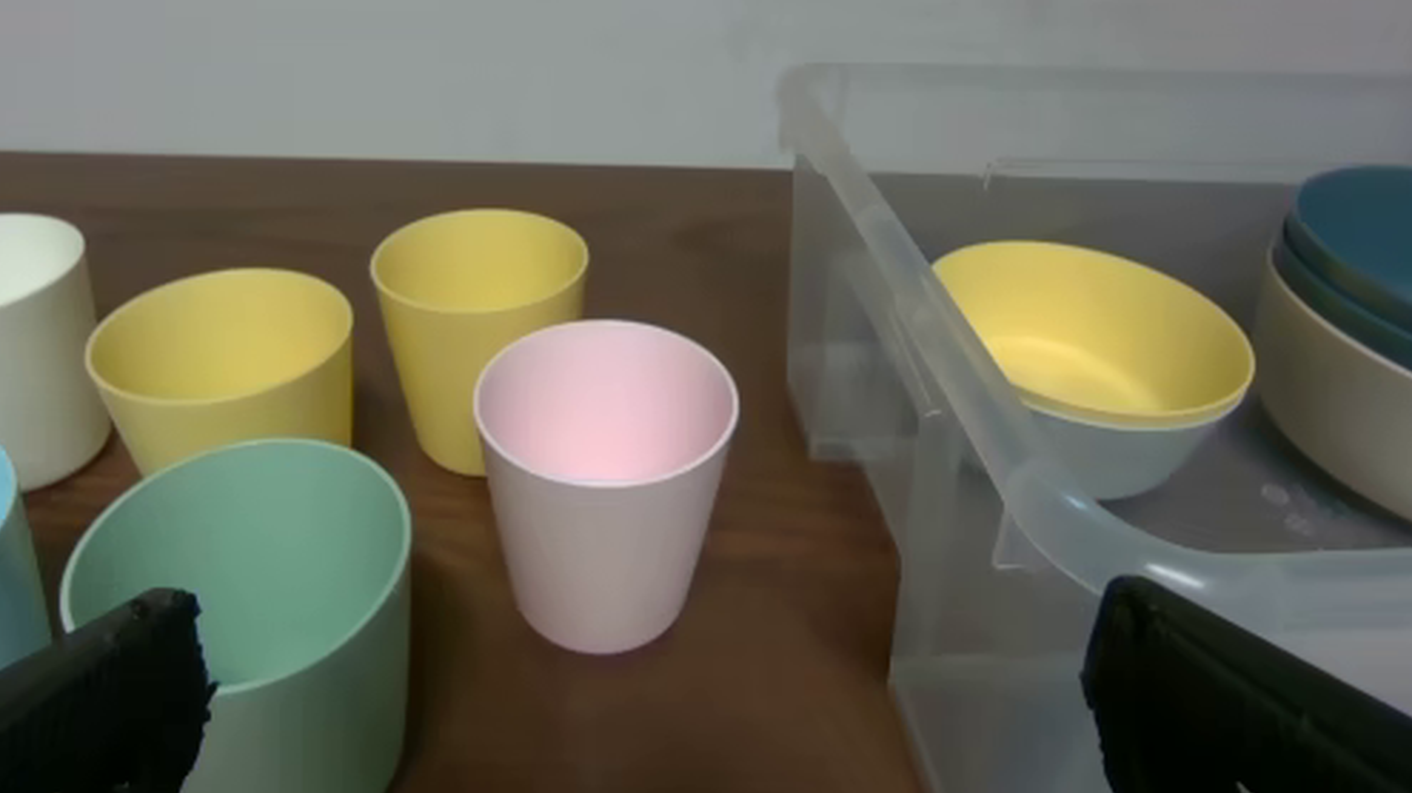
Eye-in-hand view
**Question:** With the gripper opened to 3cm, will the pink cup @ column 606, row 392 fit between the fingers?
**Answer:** no

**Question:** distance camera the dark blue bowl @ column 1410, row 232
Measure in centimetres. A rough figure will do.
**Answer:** 33cm

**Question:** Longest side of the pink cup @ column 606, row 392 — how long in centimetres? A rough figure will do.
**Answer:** 10cm

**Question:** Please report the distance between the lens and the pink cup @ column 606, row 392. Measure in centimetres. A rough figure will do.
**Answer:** 30cm

